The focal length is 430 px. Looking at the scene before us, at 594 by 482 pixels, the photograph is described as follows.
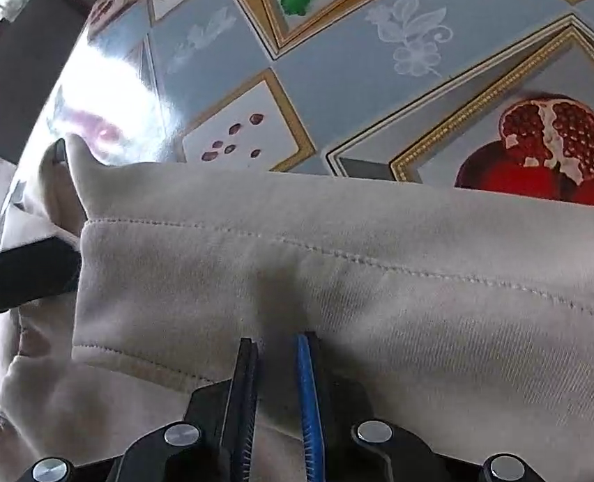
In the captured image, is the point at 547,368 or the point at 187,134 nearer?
the point at 547,368

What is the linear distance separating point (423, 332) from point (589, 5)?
0.17 m

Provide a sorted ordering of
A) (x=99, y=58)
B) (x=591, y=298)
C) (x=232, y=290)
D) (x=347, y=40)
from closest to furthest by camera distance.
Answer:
1. (x=591, y=298)
2. (x=232, y=290)
3. (x=347, y=40)
4. (x=99, y=58)

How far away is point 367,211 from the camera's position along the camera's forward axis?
4.92 inches

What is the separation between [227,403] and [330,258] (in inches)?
1.96

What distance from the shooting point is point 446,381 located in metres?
0.10

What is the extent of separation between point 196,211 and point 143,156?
114 mm

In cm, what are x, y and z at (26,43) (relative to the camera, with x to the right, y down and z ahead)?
(-84.3, -63.3, 105.9)

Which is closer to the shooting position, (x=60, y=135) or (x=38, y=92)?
(x=60, y=135)

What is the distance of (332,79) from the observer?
7.48 inches

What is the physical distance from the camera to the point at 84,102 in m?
0.31

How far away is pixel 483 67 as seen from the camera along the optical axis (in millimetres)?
156

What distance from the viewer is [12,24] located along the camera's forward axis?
0.98m

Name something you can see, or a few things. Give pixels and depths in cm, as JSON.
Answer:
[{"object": "stitched hem", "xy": [336, 292], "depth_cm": 11.8}]

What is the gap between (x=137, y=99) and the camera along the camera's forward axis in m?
0.27

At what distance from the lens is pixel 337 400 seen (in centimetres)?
9.1

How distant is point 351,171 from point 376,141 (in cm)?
1.6

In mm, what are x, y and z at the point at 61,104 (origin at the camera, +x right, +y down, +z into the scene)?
(-210, -125, 333)
